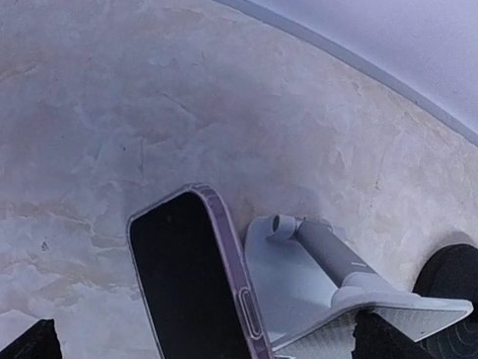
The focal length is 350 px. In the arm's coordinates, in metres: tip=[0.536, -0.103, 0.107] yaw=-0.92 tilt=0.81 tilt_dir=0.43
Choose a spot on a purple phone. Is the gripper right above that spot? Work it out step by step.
Purple phone: at (200, 305)
Spot straight below the gripper: (179, 320)
Error right in the image ~ 0.007 m
Error up in the image ~ 0.008 m
Image right, in the arm's axes = (cos(yaw), sin(yaw)) = (cos(-0.92), sin(-0.92)) = (0.606, -0.796)
Image up, in the arm's axes = (-sin(yaw), cos(yaw)) = (0.796, 0.606)
Move = error right * image right + error up * image up = 0.007 * (0.606, -0.796) + 0.008 * (0.796, 0.606) = (0.011, -0.001) m
Goal = tip + move = (0.536, -0.103) + (0.011, -0.001) = (0.547, -0.104) m
Distance to move = sqrt(0.011**2 + (-0.001)**2) = 0.011 m
Lined up (within 0.02 m)? 0.011 < 0.02, so yes
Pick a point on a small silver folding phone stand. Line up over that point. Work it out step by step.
Small silver folding phone stand: at (313, 285)
Spot straight below the gripper: (179, 320)
Error right in the image ~ 0.089 m
Error up in the image ~ 0.011 m
Image right, in the arm's axes = (cos(yaw), sin(yaw)) = (cos(-0.92), sin(-0.92)) = (0.606, -0.796)
Image up, in the arm's axes = (-sin(yaw), cos(yaw)) = (0.796, 0.606)
Move = error right * image right + error up * image up = 0.089 * (0.606, -0.796) + 0.011 * (0.796, 0.606) = (0.063, -0.064) m
Goal = tip + move = (0.536, -0.103) + (0.063, -0.064) = (0.599, -0.167) m
Distance to move = sqrt(0.063**2 + (-0.064)**2) = 0.090 m
Lined up before the move (within 0.02 m)? 0.090 >= 0.02, so no
